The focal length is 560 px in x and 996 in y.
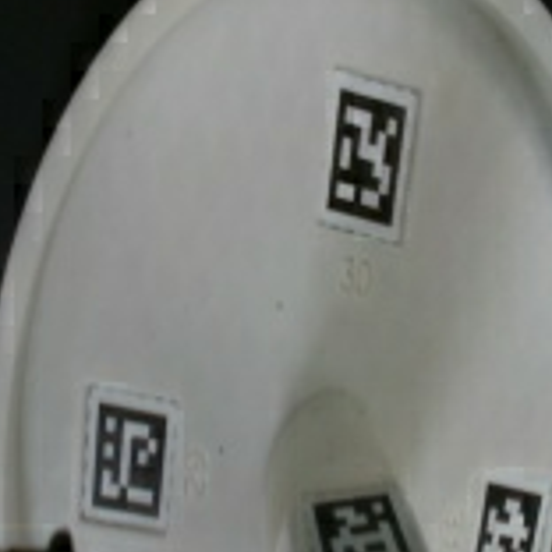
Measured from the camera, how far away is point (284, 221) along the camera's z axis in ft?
0.53

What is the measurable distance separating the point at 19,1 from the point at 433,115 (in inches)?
4.57

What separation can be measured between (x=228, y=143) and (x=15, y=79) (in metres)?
0.06

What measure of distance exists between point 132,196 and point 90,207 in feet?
0.04

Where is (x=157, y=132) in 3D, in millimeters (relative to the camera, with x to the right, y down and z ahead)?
(-33, -22, 155)

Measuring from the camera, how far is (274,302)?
16.4 centimetres

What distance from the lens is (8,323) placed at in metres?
0.15

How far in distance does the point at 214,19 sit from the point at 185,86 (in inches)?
0.51

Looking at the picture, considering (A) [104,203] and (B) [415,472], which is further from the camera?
(B) [415,472]

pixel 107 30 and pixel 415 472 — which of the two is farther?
pixel 415 472

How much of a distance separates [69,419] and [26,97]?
5.3cm

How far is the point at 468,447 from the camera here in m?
0.18

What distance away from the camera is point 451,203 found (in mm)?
165

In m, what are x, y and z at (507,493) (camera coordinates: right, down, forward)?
(0.075, 0.040, 0.181)

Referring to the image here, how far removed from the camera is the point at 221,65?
6.05 inches

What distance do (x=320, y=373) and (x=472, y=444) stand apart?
0.05 metres

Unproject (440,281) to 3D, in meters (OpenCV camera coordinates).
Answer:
(0.049, 0.001, 0.168)

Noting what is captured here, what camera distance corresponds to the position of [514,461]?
18.0 centimetres

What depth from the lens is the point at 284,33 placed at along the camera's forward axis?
153 millimetres

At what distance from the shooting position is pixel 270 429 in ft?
0.56

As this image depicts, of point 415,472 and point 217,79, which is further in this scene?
point 415,472
